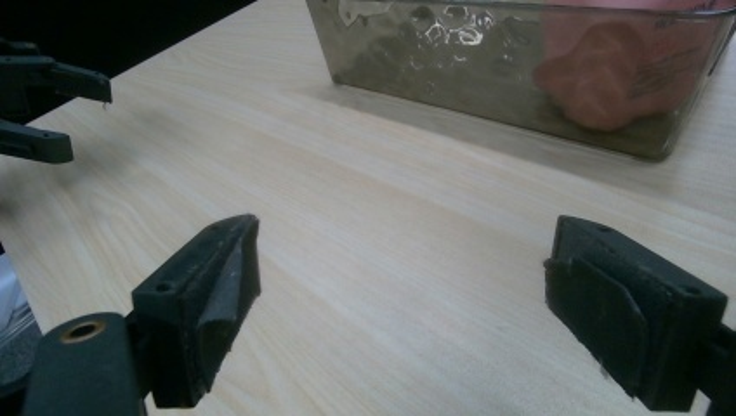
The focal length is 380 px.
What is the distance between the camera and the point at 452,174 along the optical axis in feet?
0.748

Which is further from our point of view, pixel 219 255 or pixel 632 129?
pixel 632 129

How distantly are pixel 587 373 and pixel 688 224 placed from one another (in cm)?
9.1

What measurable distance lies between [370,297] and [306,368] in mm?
43

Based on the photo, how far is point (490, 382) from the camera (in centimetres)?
14.5

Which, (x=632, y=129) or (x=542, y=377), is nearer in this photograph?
(x=542, y=377)

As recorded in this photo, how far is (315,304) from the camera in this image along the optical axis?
18.7cm

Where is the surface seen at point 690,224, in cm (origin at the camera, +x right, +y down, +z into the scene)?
(14.8, 0.8, 17.2)

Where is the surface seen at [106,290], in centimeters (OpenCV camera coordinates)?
(-15.7, 5.0, 22.6)

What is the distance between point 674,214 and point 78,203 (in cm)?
39.7

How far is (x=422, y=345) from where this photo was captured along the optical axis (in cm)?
16.1

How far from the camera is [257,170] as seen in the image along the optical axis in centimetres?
27.7

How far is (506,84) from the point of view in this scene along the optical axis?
0.728 feet

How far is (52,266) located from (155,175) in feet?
0.303

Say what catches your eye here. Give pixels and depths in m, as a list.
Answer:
- bin wall (434, 59): 0.244 m

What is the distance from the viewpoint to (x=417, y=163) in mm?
242

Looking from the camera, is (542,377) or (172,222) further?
(172,222)

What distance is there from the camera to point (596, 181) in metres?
0.200
